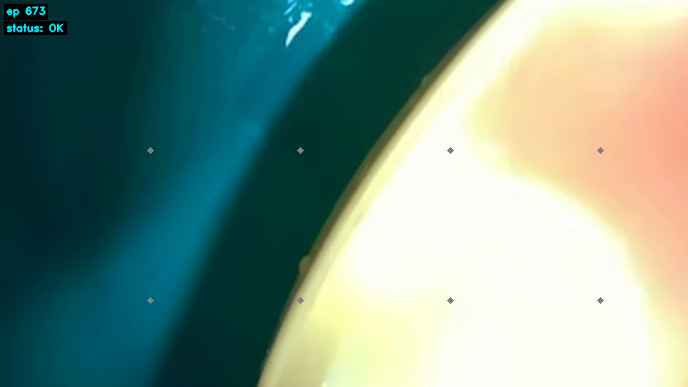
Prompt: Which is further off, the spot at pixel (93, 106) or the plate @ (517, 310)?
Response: the plate @ (517, 310)

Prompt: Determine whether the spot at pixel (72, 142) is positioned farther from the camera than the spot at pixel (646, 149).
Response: no

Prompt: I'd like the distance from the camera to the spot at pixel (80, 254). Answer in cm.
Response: 7.7 cm

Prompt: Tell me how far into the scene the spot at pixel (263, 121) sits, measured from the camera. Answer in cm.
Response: 7.8 cm

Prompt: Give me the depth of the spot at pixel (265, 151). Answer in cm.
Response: 7.9 cm

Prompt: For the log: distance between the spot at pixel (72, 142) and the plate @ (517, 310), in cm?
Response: 5.9 cm

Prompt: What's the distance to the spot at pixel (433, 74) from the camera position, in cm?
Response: 8.1 cm

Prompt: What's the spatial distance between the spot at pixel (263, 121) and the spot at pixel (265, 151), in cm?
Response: 0.3 cm

